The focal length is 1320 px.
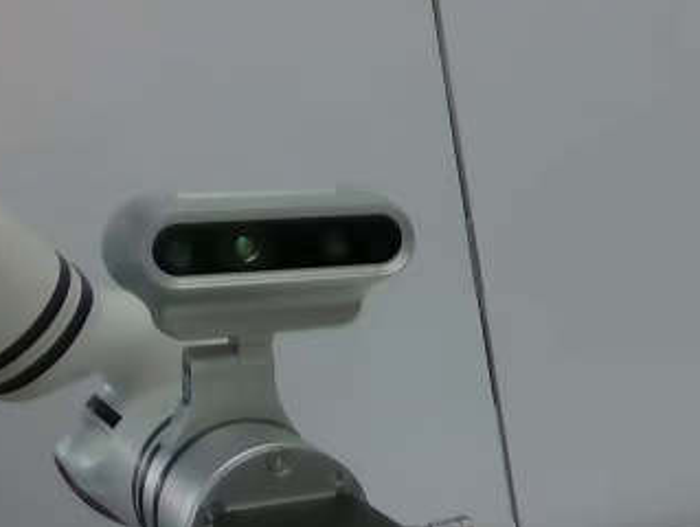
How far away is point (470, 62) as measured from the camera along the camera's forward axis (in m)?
0.821

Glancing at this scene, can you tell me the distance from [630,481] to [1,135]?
1.455 ft

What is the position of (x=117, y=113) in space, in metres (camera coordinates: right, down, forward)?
(-0.141, -0.091, 0.828)

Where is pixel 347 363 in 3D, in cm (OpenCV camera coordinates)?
(-0.1, 6.3, 83.3)

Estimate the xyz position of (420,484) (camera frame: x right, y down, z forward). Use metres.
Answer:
(0.044, 0.140, 0.835)

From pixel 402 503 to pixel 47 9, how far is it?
1.220ft

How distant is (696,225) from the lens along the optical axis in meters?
0.823

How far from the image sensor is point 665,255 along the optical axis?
82.5 cm

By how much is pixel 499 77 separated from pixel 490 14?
0.039 meters

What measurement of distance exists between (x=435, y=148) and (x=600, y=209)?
11.0 cm

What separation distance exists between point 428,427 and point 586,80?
0.783 feet

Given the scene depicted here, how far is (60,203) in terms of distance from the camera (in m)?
0.829

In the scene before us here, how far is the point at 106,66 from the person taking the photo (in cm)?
82.7

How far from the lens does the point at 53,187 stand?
829mm

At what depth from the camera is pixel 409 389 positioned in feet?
2.731

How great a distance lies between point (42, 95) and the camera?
827 mm

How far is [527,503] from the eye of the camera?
834 millimetres

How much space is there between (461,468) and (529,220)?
6.41 inches
